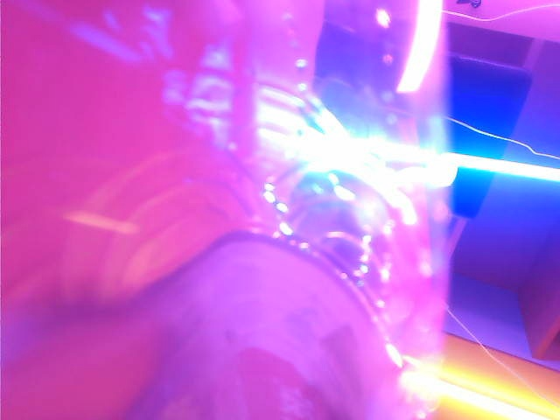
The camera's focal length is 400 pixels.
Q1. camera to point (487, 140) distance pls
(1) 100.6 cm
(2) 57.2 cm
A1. 1

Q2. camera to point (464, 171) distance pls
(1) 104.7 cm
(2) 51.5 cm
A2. 1

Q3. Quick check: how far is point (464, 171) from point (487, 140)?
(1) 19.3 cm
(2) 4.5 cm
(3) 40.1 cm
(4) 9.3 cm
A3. 4

